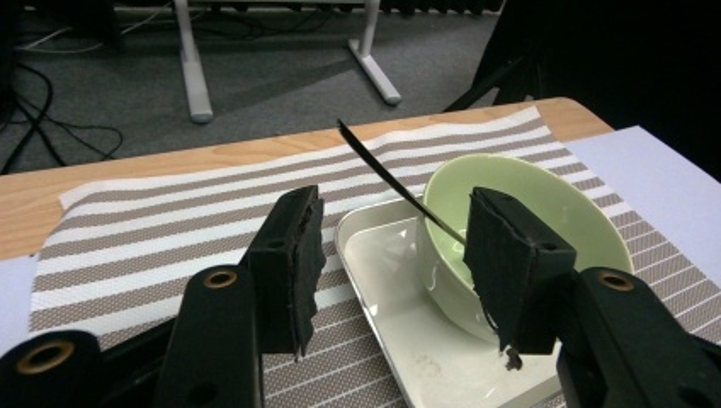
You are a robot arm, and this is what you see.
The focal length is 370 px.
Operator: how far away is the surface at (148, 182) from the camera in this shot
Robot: Roughly 0.278 metres from the viewpoint.
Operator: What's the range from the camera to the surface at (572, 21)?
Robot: Close to 1.143 metres.
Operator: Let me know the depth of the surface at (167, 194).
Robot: Maybe 0.269 metres.
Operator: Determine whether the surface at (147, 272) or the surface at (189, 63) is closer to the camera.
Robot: Looks like the surface at (147, 272).
